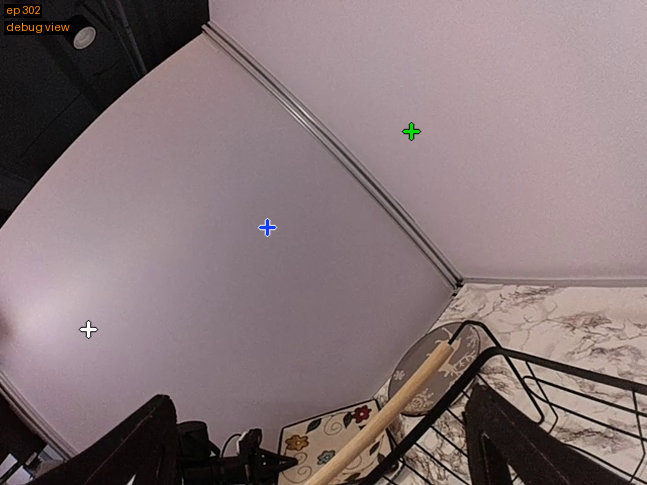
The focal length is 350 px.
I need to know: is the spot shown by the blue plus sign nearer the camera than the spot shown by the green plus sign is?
Nope

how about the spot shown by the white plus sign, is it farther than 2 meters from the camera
Nope

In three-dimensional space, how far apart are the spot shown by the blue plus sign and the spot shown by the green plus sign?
0.383 meters

